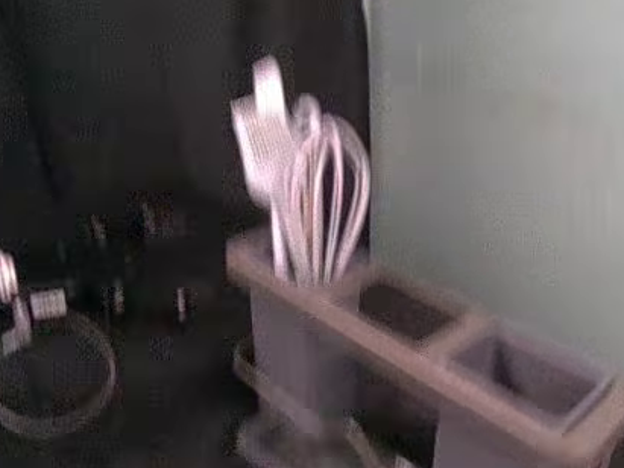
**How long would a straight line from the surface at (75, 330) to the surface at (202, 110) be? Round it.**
~0.45 metres

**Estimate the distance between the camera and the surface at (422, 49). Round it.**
~0.89 metres

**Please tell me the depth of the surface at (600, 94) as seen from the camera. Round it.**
~0.72 metres

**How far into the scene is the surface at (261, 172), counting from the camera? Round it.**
~0.33 metres

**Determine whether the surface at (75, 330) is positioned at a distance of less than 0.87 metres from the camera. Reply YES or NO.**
YES

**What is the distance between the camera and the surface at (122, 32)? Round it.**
~0.82 metres

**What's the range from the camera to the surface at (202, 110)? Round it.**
~0.92 metres

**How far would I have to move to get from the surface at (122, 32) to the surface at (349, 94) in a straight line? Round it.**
~0.34 metres

